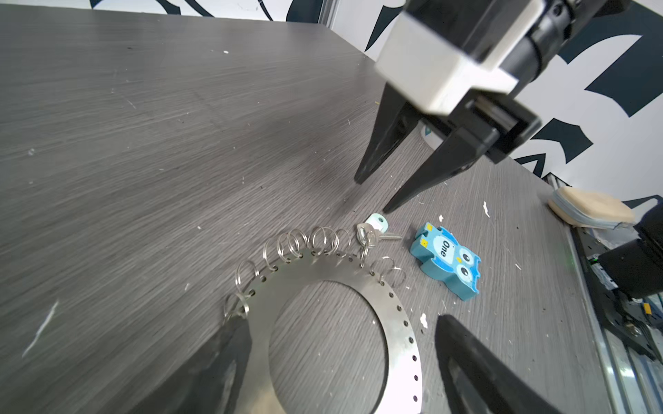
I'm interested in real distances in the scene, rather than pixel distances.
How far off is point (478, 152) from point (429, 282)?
0.136 meters

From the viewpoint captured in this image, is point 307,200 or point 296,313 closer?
point 296,313

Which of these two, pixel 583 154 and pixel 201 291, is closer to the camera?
pixel 201 291

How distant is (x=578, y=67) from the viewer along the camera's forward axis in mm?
476

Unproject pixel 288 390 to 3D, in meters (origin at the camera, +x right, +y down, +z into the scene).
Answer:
(-0.031, 0.107, 0.138)

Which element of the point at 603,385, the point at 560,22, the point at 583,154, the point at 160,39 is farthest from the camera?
the point at 583,154

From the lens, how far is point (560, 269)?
13.06 inches

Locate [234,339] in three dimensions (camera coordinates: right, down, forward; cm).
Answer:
(-3.9, 4.8, 8.4)

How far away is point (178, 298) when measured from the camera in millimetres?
144

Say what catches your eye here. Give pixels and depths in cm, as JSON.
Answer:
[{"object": "pale green tag", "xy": [376, 222], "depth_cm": 25.1}, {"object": "blue owl-shaped block", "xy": [444, 259], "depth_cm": 23.0}]

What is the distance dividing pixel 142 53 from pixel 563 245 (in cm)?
65.6

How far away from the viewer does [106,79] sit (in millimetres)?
232

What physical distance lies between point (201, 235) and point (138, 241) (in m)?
0.037

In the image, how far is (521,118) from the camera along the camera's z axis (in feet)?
0.436

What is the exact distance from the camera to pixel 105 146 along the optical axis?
188 mm

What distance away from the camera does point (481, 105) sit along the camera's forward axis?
0.145 m

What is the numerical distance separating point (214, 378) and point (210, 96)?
0.942 ft

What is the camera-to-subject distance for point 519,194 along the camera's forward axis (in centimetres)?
44.0
